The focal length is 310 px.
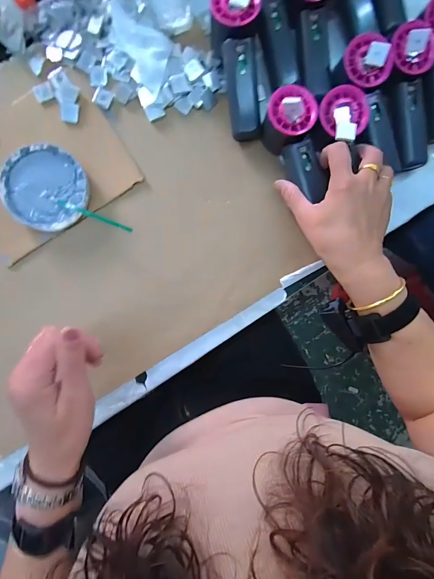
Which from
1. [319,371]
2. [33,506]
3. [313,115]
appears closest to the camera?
[33,506]

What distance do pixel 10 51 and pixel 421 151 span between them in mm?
539

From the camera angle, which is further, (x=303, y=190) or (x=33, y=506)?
(x=303, y=190)

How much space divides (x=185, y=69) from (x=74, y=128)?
0.519 ft

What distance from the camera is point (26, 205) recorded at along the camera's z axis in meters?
0.391

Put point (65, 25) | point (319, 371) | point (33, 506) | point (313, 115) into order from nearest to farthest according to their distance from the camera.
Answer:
1. point (33, 506)
2. point (313, 115)
3. point (65, 25)
4. point (319, 371)

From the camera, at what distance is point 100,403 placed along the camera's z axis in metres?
0.385

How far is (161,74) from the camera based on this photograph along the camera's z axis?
407mm

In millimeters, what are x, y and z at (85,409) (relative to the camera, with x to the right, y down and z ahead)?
(-115, 106, 265)

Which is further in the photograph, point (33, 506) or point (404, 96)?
point (404, 96)

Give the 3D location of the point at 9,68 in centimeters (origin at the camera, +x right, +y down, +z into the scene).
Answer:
(-26.0, -27.4, 41.2)

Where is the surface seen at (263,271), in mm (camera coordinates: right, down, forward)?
(61, -21, 409)

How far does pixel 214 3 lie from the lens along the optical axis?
14.93 inches

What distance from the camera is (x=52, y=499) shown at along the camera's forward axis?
0.265 metres

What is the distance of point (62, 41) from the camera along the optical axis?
1.353 ft

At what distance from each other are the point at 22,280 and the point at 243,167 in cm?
31.8

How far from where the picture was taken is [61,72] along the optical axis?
1.338 feet

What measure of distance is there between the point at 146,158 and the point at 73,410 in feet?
1.008

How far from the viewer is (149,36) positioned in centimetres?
40.7

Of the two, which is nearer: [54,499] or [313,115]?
[54,499]

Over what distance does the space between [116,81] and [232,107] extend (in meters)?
0.152

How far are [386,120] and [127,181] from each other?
0.331 metres

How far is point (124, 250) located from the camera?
40.3 centimetres
